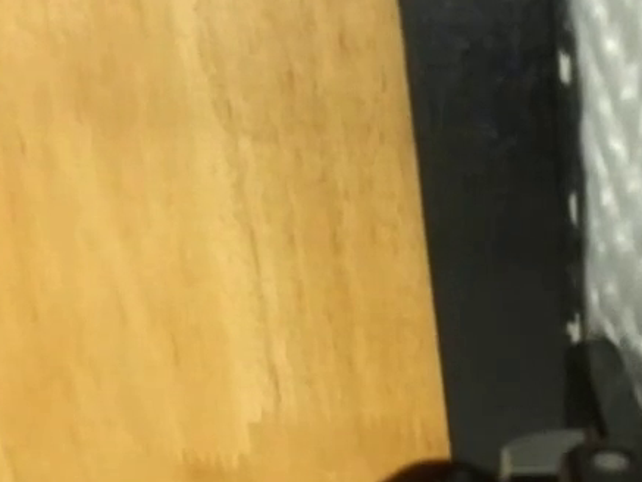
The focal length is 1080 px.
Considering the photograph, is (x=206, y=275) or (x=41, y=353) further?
(x=41, y=353)

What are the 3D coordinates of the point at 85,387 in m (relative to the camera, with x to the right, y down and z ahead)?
(-0.061, 0.039, 0.293)

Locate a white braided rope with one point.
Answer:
[638,36]

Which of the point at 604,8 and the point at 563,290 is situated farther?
the point at 563,290

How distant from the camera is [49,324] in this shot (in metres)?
0.29

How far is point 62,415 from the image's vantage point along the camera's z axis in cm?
30.1

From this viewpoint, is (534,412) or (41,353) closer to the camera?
(534,412)

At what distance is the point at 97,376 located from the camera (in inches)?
11.41

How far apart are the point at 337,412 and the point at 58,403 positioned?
8.1cm

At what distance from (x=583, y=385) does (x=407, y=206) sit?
92 millimetres

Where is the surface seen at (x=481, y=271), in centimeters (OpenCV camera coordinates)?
(2.6, 0.5, 17.0)

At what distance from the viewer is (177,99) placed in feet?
0.80

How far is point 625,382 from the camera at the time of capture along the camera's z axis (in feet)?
0.48

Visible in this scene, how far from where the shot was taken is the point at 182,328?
272 mm

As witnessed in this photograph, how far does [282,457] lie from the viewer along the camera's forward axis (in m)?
0.28

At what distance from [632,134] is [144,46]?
125mm

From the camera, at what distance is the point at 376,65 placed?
223 mm

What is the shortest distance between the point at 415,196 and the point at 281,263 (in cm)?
3.8
